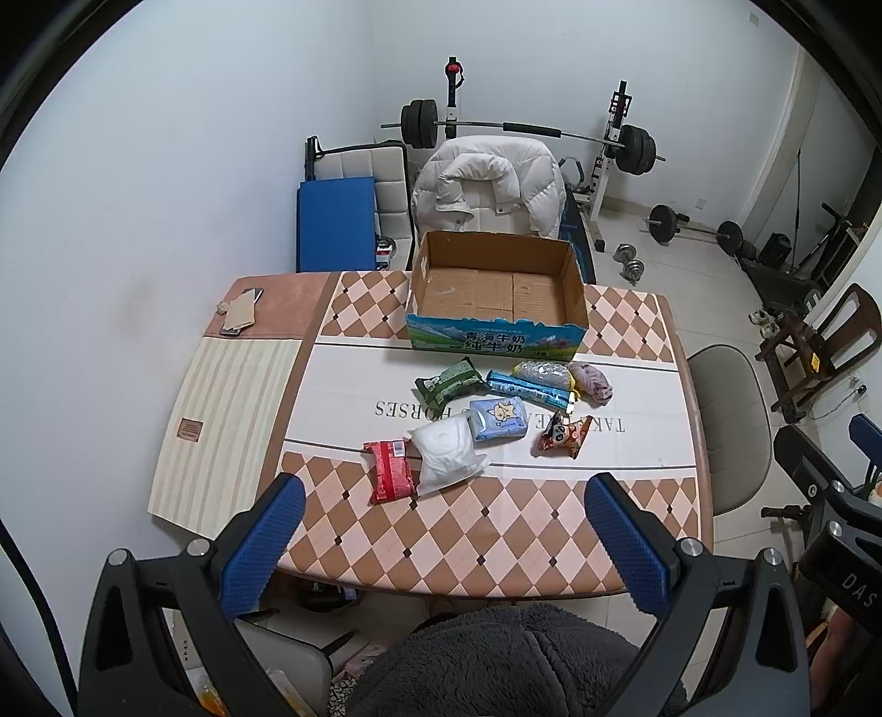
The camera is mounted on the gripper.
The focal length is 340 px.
Query: If I tell someone standing where the camera is to look left of the blue tube to find the red packet seen at x=390, y=470, is that correct advice?
Result: Yes.
Query: To bring the camera into contact with one of the white pouch or the white coat, which needs less travel?
Result: The white pouch.
Query: If you sort the red packet seen at x=390, y=470 and the blue tube by negative x ascending, which is at index 0, the blue tube or the red packet seen at x=390, y=470?
Result: The blue tube.
